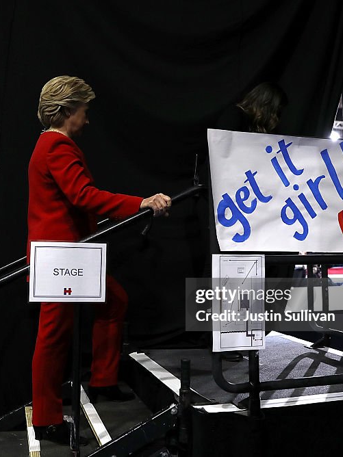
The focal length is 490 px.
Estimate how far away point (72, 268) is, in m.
1.725
